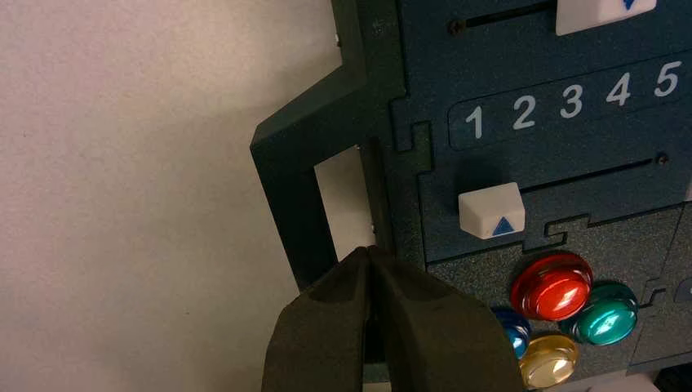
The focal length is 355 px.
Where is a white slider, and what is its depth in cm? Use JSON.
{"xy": [491, 211], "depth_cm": 10.6}
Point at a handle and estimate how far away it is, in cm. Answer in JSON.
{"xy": [304, 163], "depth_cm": 10.6}
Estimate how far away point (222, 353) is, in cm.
26.0
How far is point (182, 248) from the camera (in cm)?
21.5
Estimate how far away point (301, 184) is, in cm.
10.9
